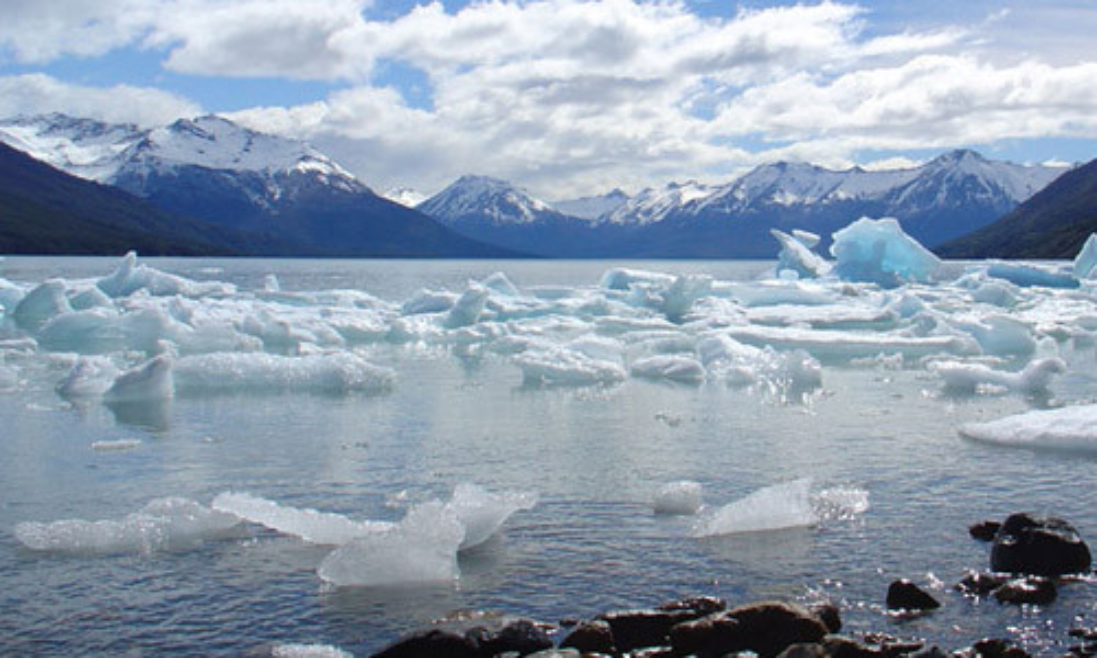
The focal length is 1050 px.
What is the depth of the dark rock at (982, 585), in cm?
729.3
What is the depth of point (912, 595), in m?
6.859
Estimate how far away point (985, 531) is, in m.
8.508
